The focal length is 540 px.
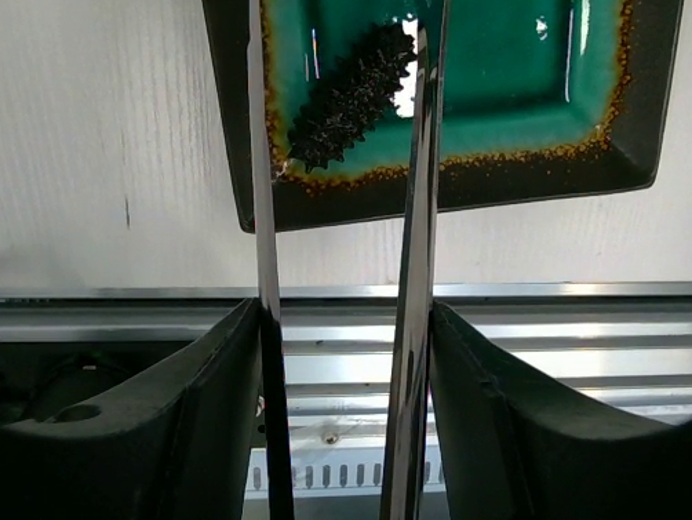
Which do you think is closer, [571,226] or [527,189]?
[527,189]

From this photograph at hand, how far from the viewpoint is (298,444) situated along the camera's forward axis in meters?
0.336

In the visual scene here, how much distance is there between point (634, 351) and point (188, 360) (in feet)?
1.024

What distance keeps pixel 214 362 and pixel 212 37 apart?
165 mm

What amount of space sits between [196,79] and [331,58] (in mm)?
64

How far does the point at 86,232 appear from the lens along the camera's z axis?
0.273 meters

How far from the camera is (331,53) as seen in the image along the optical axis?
0.776ft

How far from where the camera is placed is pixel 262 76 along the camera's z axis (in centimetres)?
23.1

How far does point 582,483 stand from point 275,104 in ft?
0.702

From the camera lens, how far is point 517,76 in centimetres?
24.9

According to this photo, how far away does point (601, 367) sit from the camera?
33.3 cm

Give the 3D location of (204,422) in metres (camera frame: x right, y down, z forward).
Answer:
(-0.023, 0.026, 0.088)

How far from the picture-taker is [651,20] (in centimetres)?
23.4

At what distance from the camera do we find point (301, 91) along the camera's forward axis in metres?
0.239

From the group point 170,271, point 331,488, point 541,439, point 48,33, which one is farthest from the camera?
point 331,488

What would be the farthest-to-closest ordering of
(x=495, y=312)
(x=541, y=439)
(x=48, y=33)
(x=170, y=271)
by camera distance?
(x=495, y=312) → (x=170, y=271) → (x=48, y=33) → (x=541, y=439)

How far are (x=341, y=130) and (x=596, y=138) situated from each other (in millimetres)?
127

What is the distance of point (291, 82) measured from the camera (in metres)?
0.237

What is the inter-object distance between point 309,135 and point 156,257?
4.27 inches

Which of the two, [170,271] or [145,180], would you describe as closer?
[145,180]

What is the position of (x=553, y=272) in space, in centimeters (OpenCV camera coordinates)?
(11.8, 0.7, 30.3)

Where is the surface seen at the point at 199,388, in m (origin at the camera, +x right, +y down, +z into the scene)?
(-0.024, 0.021, 0.087)
